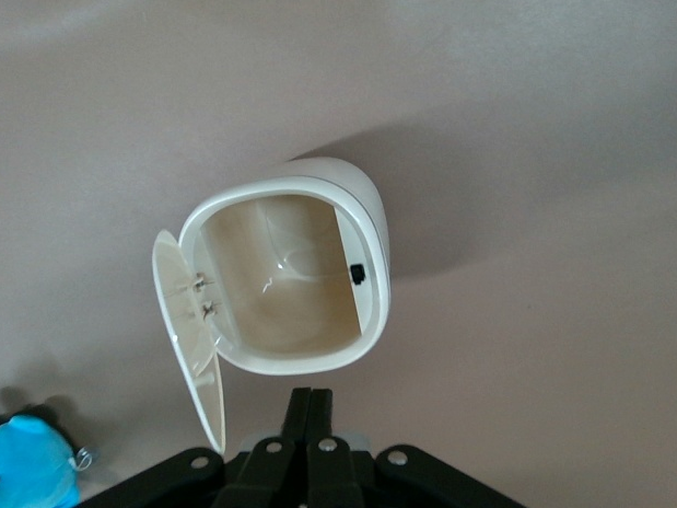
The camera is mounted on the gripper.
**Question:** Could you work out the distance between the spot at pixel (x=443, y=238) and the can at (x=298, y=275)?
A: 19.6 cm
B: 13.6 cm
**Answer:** B: 13.6 cm

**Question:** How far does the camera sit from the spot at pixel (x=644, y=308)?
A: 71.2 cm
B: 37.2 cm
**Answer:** B: 37.2 cm

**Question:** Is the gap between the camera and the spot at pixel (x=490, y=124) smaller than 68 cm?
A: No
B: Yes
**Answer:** B: Yes

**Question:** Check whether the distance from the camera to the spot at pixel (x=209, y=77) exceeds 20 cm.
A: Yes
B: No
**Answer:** A: Yes

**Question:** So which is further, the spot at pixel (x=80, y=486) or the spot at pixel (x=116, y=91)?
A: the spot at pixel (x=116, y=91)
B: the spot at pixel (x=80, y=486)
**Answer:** B: the spot at pixel (x=80, y=486)

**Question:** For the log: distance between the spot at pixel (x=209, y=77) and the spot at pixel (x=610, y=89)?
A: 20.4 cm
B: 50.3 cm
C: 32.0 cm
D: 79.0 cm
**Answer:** C: 32.0 cm

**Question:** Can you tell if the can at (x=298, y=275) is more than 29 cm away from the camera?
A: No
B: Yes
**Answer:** B: Yes

